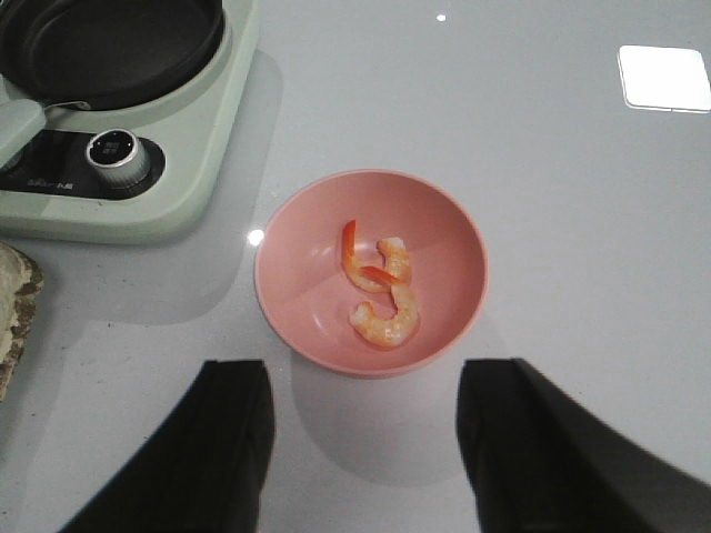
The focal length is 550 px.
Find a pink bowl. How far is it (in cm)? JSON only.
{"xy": [307, 294], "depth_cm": 35.5}
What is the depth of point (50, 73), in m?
0.405
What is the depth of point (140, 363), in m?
0.351
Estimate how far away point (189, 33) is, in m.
0.432
